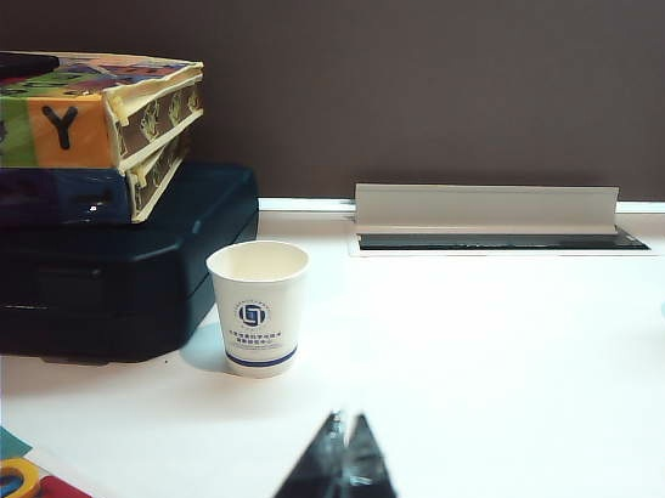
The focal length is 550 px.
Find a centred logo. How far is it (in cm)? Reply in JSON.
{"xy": [252, 313], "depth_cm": 39.0}
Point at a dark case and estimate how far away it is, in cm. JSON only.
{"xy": [90, 293], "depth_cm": 40.1}
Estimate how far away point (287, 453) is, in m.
0.346
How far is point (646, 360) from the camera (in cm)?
46.8
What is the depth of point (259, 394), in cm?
39.8
